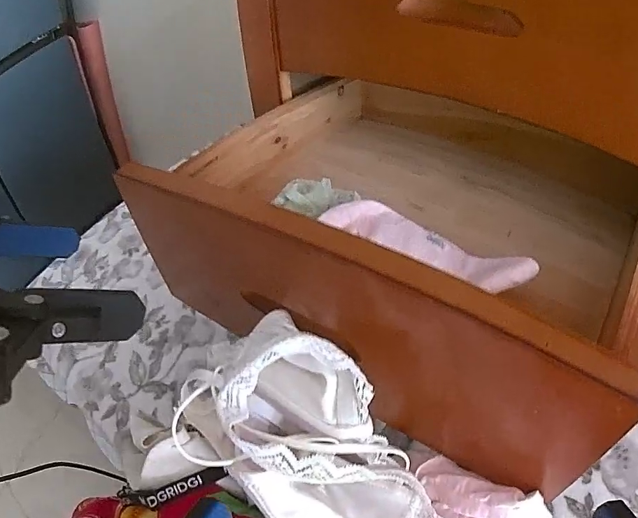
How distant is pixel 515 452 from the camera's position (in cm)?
19.9

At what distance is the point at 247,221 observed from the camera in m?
0.238

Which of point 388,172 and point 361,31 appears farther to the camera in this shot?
point 388,172

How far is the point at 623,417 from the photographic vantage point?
0.132 m

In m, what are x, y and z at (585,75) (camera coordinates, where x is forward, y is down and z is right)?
(0.236, -0.140, 0.168)

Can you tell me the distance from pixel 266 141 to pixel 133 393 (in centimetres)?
33.4

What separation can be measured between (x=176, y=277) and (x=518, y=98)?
31.8cm

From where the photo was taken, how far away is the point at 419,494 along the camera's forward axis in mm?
216

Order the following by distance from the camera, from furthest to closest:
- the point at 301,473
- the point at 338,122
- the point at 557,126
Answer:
1. the point at 338,122
2. the point at 557,126
3. the point at 301,473

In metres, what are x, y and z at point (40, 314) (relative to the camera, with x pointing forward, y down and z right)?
(0.118, 0.011, -0.091)

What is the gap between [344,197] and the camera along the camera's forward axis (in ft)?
1.189

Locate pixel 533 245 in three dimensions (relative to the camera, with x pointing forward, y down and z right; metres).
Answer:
(0.334, -0.019, 0.179)

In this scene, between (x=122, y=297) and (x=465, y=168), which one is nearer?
(x=122, y=297)

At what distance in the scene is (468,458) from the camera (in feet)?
0.782

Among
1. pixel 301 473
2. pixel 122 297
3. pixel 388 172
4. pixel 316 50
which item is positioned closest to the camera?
pixel 122 297

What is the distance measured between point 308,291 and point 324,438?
0.265 feet

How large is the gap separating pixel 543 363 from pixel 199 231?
22.3 cm

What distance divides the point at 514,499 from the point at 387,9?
1.218 ft

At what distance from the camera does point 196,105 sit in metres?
1.267

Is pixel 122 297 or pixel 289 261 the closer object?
pixel 122 297

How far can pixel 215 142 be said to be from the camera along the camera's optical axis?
15.30 inches

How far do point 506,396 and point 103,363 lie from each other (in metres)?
0.534

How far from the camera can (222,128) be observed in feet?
4.101
